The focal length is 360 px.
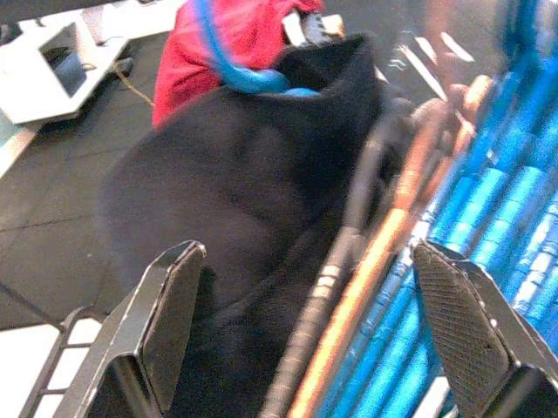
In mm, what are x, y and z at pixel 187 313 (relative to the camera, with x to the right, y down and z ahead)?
(-25, 28, 93)

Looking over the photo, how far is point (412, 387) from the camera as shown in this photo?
109 millimetres

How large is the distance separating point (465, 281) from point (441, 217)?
52mm

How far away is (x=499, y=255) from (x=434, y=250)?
37 mm

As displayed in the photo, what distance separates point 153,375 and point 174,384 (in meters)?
0.014

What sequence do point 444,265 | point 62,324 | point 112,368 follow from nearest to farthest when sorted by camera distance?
point 112,368 → point 444,265 → point 62,324

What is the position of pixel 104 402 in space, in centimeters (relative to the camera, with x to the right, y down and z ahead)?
(-3.2, 3.5, 6.2)

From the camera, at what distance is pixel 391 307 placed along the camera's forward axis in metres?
0.117

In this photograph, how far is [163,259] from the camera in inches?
3.52

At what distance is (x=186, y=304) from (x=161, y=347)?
18 mm

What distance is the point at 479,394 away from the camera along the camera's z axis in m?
0.073

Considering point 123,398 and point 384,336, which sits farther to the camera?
point 384,336

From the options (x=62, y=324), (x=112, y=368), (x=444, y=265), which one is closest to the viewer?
(x=112, y=368)

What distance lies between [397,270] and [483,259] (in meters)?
0.028

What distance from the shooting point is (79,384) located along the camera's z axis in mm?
62

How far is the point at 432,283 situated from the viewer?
0.316 feet

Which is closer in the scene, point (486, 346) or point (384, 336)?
point (486, 346)

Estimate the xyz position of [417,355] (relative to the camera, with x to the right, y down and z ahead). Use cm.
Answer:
(4.3, 4.7, 11.1)

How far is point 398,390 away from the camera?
0.358 feet

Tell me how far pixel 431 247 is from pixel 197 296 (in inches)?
2.81

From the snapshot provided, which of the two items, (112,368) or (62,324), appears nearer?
(112,368)

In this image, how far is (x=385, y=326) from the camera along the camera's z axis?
115 mm

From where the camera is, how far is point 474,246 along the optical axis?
0.120m
